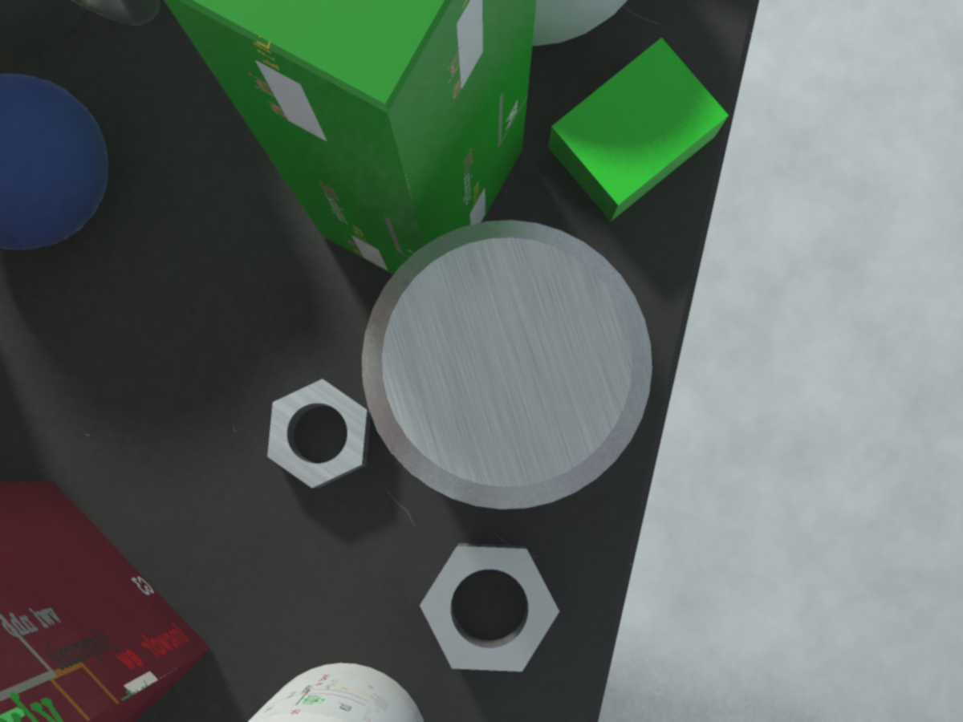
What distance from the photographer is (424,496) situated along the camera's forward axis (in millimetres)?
365

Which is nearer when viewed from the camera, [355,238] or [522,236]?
[522,236]

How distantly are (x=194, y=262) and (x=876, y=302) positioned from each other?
732 mm

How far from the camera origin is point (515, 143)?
0.350 m

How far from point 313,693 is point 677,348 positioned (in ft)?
0.459

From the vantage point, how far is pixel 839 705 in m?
0.966

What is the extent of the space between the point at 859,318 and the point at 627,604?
0.919 ft

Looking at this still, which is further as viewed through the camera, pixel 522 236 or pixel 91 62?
pixel 91 62

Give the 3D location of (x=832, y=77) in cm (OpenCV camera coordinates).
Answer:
(27.3, -22.0, 101.2)

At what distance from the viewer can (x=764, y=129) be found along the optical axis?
100.8 centimetres

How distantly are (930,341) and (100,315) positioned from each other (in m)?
0.768

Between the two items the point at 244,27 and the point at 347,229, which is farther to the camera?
the point at 347,229

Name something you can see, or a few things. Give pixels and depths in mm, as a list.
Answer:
- can (506,364): 233 mm
- block (635,129): 352 mm

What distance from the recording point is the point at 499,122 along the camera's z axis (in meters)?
0.299

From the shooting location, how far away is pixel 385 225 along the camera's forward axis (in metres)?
0.288

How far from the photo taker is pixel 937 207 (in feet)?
3.285

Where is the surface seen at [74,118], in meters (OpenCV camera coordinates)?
(-0.106, -0.063, 0.340)

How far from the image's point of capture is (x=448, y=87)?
218mm
